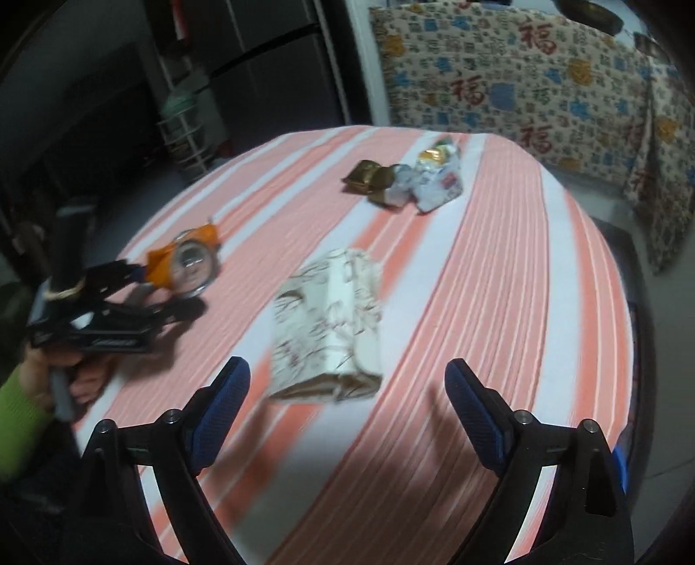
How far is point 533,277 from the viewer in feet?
0.510

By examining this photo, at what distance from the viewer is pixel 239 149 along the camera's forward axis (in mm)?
1380

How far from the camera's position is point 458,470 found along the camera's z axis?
9.8 centimetres

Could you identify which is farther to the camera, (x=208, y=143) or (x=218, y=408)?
(x=208, y=143)

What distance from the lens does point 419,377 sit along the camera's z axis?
137mm

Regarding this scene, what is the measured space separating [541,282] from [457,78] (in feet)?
2.705

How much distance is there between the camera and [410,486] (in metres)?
0.099

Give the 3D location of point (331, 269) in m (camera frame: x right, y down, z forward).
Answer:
(-0.008, -0.010, 0.150)

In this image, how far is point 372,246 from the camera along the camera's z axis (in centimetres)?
21.5

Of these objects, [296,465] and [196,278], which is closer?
[296,465]

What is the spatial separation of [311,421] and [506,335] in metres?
0.123

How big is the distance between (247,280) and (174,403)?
0.118m

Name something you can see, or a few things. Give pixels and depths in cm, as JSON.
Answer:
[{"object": "wrappers", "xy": [408, 183], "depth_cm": 23.0}, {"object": "can", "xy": [183, 261], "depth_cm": 19.1}, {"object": "paper box", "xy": [330, 322], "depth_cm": 12.8}]

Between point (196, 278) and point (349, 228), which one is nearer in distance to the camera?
point (196, 278)

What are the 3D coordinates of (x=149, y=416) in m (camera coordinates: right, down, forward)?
(-0.147, 0.097, 0.143)

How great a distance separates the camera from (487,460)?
2.42 inches

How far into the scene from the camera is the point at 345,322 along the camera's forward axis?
12.9 centimetres

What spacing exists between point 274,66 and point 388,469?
129.4cm
